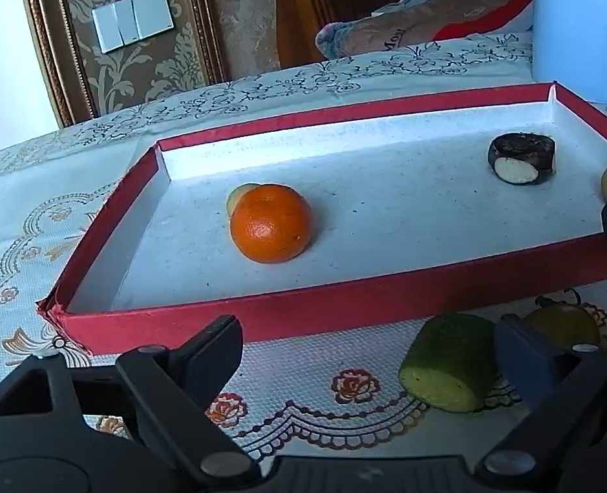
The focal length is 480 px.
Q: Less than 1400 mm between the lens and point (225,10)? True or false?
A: true
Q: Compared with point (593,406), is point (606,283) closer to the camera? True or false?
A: false
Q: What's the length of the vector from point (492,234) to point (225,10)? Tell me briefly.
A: 1044 mm or so.
